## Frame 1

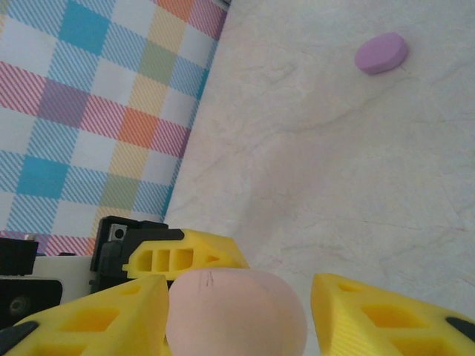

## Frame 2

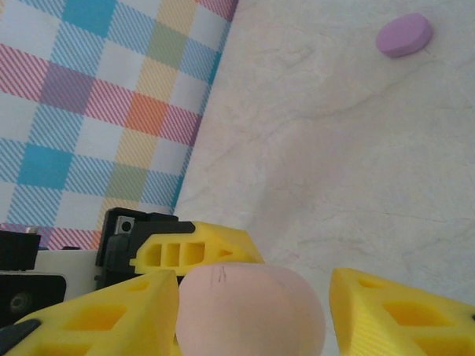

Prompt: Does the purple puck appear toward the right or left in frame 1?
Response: right

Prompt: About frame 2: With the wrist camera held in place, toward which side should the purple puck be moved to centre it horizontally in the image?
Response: left

